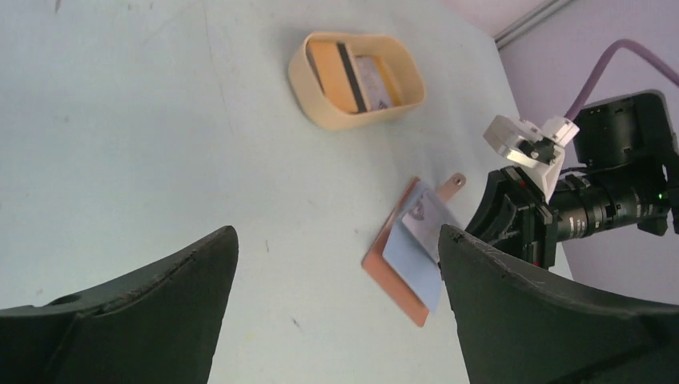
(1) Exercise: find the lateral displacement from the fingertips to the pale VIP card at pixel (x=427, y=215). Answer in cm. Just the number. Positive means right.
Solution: 10.6
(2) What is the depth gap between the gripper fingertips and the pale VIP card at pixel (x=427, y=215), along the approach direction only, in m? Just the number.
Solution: 0.160
